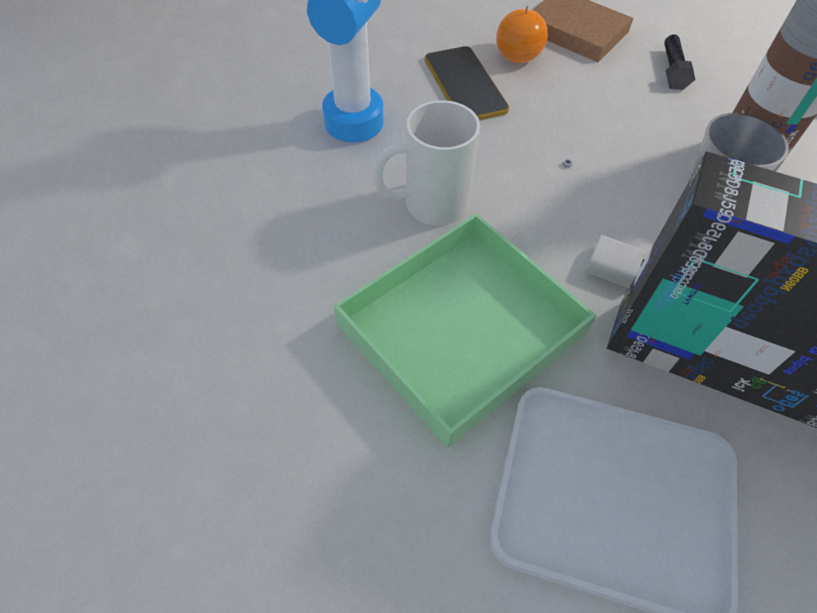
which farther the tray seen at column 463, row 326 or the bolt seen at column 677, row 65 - the bolt
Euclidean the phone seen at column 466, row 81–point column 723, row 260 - 18 inches
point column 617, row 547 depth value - 18 inches
